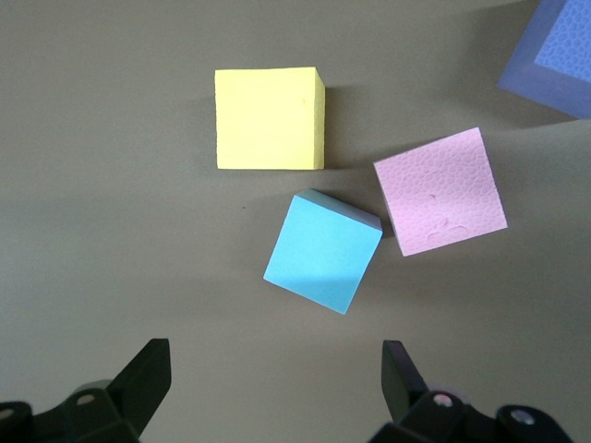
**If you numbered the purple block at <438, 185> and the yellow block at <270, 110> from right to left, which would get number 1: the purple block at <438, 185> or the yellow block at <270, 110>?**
the purple block

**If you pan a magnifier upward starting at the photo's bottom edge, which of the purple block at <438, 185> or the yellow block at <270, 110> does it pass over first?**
the purple block

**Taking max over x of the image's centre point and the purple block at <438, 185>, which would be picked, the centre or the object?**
the object

